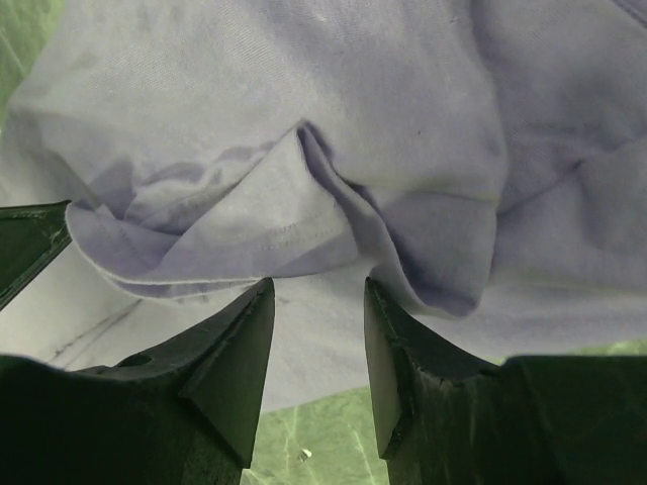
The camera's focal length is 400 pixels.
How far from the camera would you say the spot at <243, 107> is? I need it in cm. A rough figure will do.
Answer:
Roughly 14cm.
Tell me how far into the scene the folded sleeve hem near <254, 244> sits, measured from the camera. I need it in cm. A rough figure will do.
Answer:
Roughly 16cm.
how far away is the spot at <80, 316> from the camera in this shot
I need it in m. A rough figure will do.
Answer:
Roughly 0.32m.
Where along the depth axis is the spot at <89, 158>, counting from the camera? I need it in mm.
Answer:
Roughly 202mm.
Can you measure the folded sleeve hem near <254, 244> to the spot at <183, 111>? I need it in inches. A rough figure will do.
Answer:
Roughly 2in.
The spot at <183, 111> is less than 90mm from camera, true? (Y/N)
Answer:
N.
